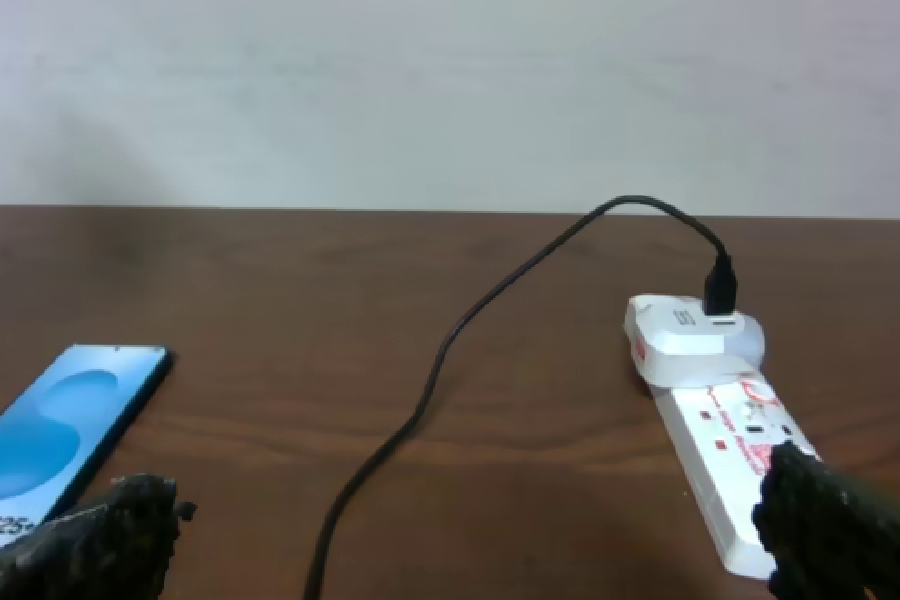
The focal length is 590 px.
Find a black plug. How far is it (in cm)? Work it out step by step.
Position in the image: (720, 286)
Edges: (717, 314), (725, 255)
Span in the image = √((725 − 717)² + (314 − 255)²) = 60 px
True span ≈ 3.5 cm
Distance = focal length × true span ÷ span in the image = 590 × 3.5 ÷ 60 = 34.4 cm
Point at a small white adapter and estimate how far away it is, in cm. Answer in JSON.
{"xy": [697, 351], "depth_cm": 33.0}
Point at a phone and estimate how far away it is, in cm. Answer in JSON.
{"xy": [19, 477], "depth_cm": 29.8}
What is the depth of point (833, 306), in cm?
45.8
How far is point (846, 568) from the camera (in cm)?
7.4
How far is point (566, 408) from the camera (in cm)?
36.0
